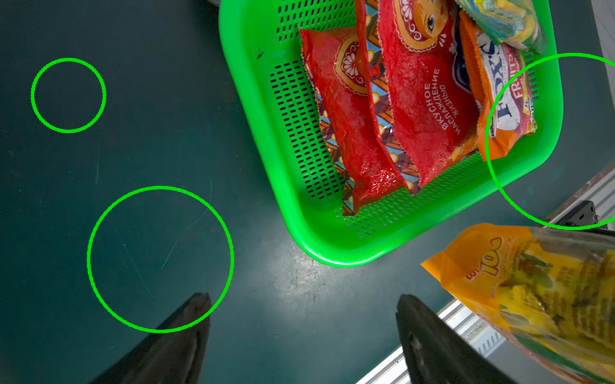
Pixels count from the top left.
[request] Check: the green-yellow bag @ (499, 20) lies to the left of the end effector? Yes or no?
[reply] No.
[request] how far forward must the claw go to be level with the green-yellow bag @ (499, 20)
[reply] Around 0.148 m.
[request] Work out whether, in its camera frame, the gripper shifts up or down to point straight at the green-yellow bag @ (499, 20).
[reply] Up.
